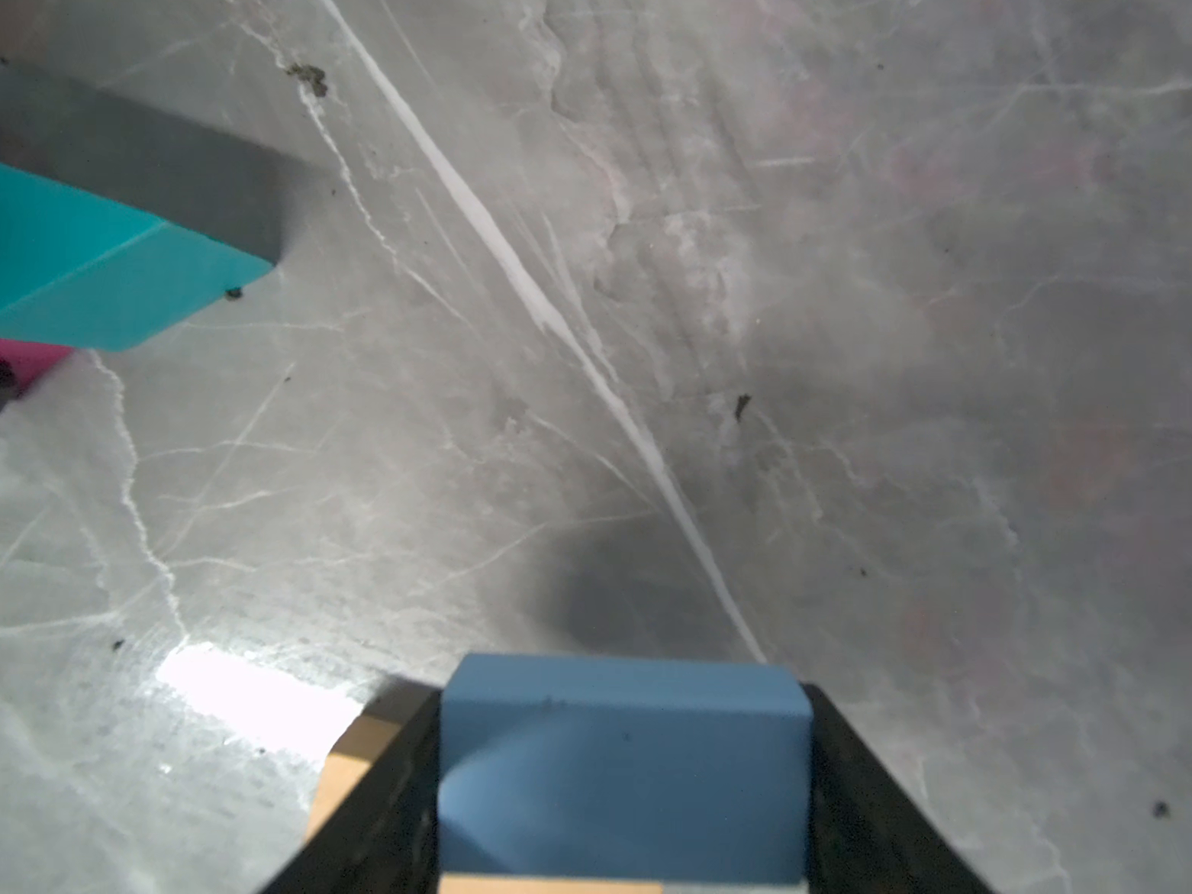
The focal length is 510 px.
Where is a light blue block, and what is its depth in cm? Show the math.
Location: (617, 768)
Opposite edges: (441, 762), (810, 776)
Apparent size = sqrt((810 - 441)^2 + (776 - 762)^2) = 369 px
True size ≈ 5.4 cm
Distance from the camera = focal length * true size / apparent size = 510 * 5.4 / 369 = 7.5 cm
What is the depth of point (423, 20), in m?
0.122
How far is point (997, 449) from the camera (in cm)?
12.6
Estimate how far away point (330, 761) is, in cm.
10.7
